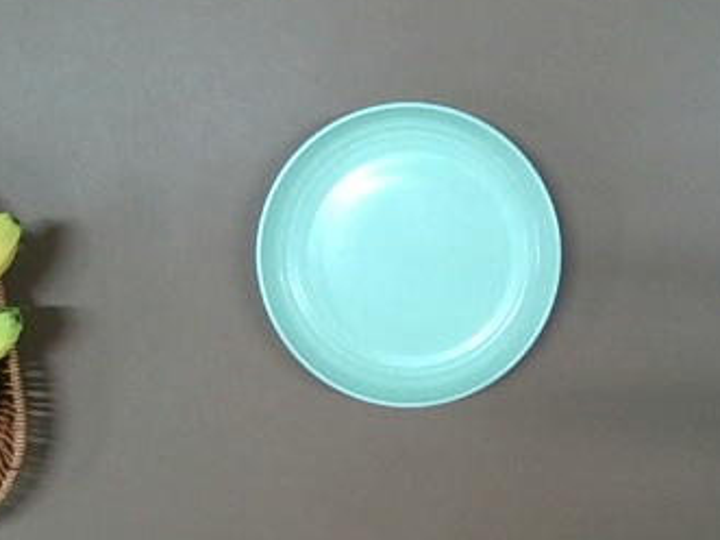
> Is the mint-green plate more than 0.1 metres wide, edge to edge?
Yep
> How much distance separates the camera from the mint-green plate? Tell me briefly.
Around 0.567 metres.
